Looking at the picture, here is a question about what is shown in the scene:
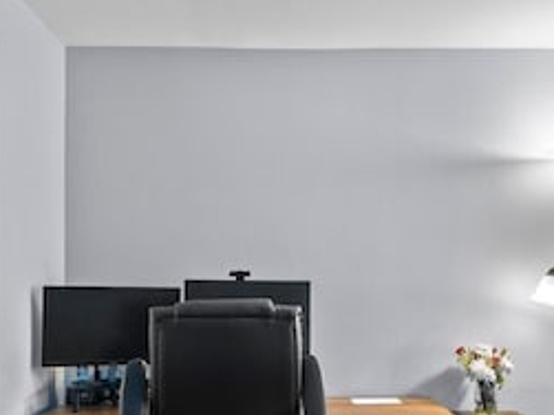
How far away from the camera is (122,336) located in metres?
3.00

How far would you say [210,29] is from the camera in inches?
127

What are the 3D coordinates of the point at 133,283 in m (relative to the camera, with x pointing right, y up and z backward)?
(-0.70, -0.38, -3.36)

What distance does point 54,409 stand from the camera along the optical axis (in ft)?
9.93

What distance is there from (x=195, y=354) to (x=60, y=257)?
1.27m

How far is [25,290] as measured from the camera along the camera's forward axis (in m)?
2.85

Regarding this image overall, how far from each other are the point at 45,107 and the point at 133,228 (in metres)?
0.68

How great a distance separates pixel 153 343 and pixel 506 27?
2.08 m

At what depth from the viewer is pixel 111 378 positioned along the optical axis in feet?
10.1

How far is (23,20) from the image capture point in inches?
116

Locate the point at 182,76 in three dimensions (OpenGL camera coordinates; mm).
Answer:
(-464, 628, -3489)

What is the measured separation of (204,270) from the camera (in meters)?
3.38

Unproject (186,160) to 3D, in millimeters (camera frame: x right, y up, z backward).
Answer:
(-443, 220, -3445)

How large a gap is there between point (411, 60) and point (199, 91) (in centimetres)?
105

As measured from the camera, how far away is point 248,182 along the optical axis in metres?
3.43

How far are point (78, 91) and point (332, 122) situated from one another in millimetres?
1251

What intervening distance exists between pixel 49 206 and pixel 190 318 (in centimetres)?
119

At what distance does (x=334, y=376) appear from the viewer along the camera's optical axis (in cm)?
331
